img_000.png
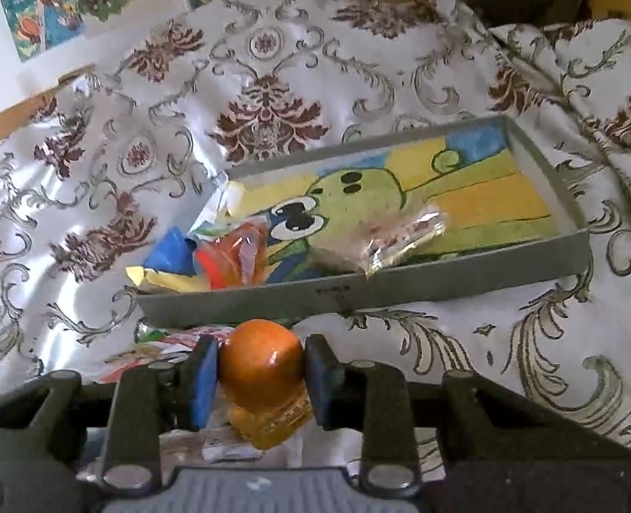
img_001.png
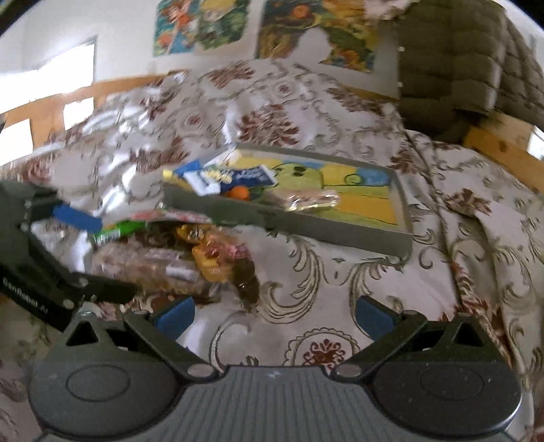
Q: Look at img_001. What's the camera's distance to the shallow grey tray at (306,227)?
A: 29.3cm.
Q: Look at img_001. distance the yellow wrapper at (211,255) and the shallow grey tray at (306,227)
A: 11.5cm.
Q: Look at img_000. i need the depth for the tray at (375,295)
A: 29.4cm.
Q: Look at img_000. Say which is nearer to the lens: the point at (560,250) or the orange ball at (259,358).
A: The orange ball at (259,358).
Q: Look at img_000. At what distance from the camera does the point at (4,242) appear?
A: 40.9cm.
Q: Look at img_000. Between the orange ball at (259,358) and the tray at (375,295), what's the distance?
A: 17.9cm.
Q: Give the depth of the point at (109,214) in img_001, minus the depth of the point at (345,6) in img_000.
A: -41.2cm.
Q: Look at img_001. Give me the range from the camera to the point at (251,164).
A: 49.8cm.
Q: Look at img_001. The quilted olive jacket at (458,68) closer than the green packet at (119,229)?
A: No.
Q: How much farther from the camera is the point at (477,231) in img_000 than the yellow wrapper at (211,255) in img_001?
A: 10.7cm.
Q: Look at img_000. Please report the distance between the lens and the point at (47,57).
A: 100.7cm.
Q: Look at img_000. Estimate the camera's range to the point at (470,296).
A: 28.5cm.
